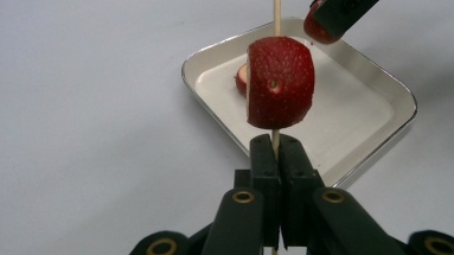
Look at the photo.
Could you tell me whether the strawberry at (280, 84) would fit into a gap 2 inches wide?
Yes
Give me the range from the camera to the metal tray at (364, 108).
Estimated at 8.6 inches.
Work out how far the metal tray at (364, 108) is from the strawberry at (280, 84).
6.4 inches
